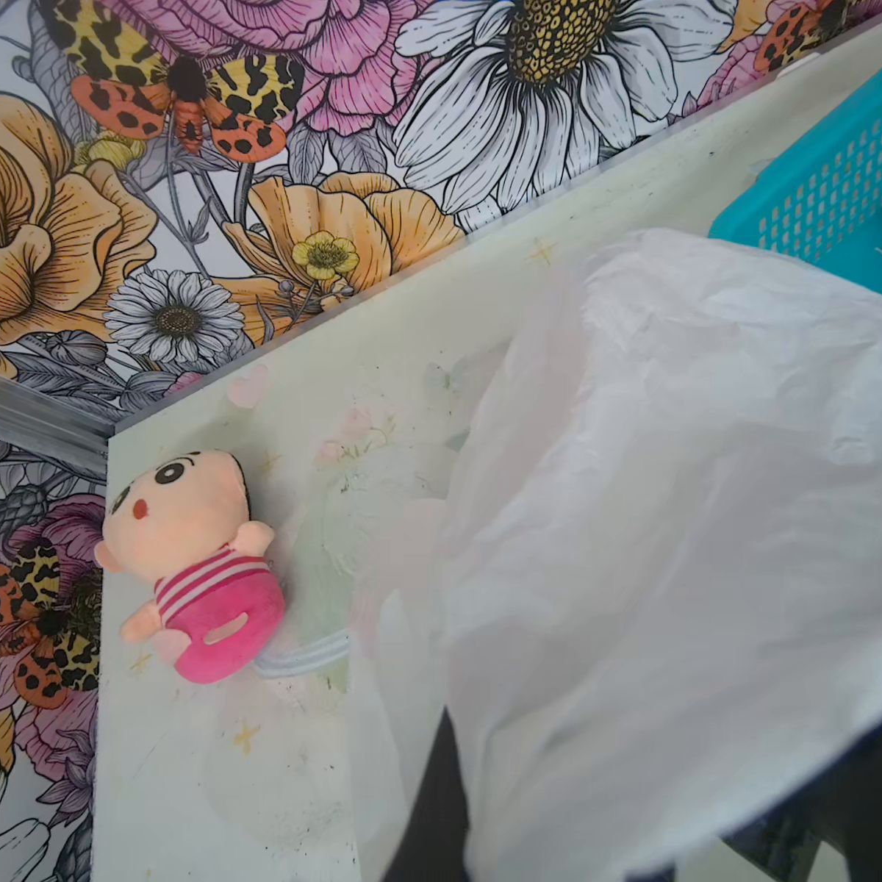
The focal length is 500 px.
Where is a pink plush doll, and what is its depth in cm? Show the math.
Pixel: (181, 534)
Edge pixels: (158, 466), (228, 675)
Apparent span = √((228 - 158)² + (675 - 466)²) = 220 px
Actual span ≈ 16.5 cm
Distance = focal length · actual span / apparent span = 500 · 16.5 / 220 = 37.5 cm
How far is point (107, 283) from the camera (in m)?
0.459
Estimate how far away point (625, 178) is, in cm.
48.9
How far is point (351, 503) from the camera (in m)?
0.444
